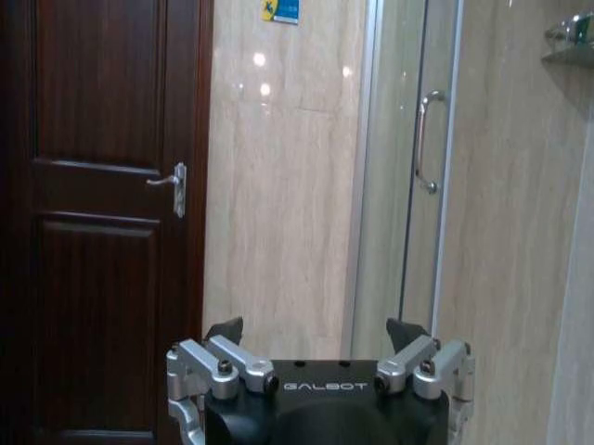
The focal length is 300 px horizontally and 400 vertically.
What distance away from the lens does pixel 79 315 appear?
1.11m

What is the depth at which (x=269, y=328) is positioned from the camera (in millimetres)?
1085

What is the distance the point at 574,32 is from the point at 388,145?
0.77 metres

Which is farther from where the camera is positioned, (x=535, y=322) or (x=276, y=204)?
(x=535, y=322)

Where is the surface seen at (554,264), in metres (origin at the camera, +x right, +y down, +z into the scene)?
(1.030, 0.113, 1.192)

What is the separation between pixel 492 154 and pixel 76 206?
1.57 m

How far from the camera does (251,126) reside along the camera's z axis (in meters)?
1.03

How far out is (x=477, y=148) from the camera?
44.34 inches

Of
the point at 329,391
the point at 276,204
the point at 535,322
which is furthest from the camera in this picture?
the point at 535,322

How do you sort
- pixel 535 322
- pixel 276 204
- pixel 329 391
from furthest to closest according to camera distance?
pixel 535 322, pixel 276 204, pixel 329 391

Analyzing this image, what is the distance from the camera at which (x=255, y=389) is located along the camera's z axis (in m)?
0.12

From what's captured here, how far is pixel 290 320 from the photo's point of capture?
109.1cm

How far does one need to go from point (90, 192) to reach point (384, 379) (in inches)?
49.68

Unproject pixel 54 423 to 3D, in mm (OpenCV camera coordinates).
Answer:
(-948, 567, 1139)

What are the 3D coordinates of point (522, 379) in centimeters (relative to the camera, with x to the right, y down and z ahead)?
(91.1, 46.8, 120.9)

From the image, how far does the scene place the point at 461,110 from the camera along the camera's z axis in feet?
3.60

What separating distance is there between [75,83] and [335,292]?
1.09m

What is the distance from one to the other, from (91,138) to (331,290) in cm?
97.1

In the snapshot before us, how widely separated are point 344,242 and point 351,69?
1.520ft

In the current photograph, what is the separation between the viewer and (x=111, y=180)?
109.1 cm

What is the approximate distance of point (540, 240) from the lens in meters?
1.18

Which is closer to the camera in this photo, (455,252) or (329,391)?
(329,391)
